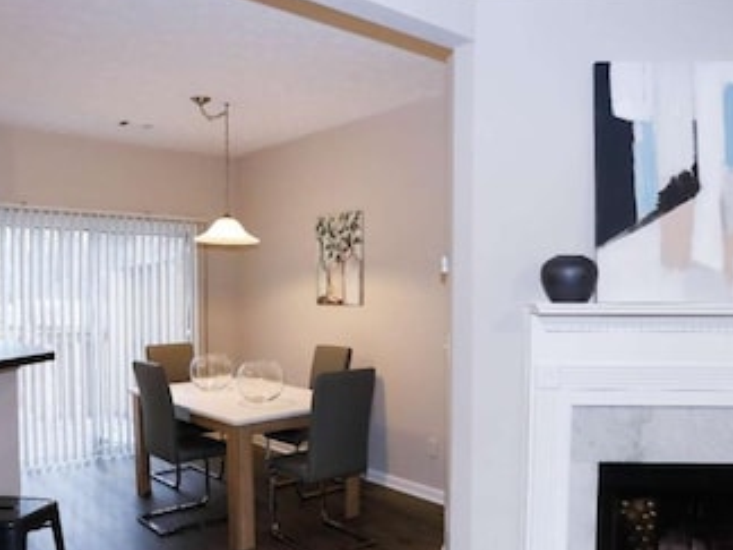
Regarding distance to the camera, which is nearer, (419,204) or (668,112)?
(668,112)

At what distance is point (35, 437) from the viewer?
4927mm

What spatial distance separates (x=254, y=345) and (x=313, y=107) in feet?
8.00

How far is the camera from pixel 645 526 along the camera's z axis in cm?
239

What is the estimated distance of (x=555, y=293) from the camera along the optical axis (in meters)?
2.22

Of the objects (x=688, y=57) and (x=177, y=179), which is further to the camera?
(x=177, y=179)

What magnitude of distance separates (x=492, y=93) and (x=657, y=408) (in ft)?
4.36

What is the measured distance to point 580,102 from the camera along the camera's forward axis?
7.80ft

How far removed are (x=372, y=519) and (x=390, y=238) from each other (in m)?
1.93

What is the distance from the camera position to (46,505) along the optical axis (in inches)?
93.4

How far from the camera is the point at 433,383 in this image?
4.25 metres

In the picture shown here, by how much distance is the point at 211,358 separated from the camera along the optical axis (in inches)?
173

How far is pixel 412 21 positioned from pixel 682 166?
1.12m

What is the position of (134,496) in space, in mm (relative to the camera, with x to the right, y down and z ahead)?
(-1596, 1536, 4241)

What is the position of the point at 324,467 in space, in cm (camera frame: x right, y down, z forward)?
(-23, 105, 335)

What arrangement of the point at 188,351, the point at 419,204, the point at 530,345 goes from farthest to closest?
the point at 188,351 > the point at 419,204 > the point at 530,345

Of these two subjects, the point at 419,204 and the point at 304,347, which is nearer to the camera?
the point at 419,204

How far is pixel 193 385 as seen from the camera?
4308 mm

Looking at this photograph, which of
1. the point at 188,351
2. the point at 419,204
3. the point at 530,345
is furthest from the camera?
the point at 188,351

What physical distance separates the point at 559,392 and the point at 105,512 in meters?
3.10

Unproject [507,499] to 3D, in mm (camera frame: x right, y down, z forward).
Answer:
(545, 867, 2359)

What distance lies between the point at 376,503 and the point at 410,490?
31cm

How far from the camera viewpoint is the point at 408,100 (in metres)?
4.36
